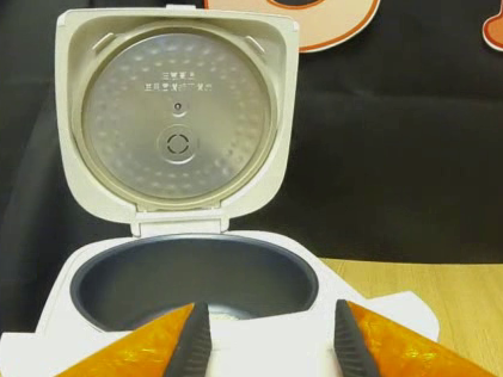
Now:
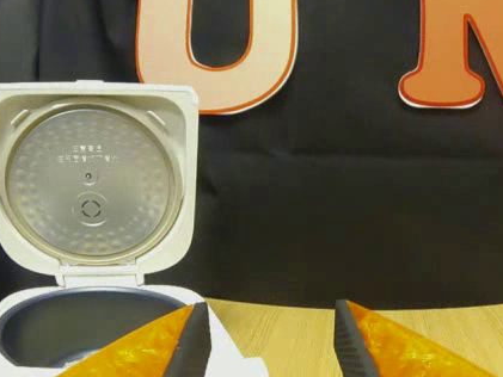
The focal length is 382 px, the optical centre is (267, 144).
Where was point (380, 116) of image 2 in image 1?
[464, 58]
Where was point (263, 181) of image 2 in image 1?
[346, 124]
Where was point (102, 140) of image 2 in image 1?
[195, 66]
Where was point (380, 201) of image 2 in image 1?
[463, 146]
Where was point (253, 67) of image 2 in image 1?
[336, 5]
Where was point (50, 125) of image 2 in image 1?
[138, 50]
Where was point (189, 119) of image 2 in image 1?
[289, 47]
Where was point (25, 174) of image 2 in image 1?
[106, 106]
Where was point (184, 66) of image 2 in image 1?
[260, 4]
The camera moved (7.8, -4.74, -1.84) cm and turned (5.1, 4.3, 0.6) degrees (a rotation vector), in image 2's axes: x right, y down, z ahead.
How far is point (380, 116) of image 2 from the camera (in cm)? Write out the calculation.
Match in image 1: (464, 58)
Lens distortion: too large to triangulate
Depth: about 49.7 cm
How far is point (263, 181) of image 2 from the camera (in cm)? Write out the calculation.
Match in image 1: (346, 124)
Lens distortion: too large to triangulate
Depth: about 55.5 cm
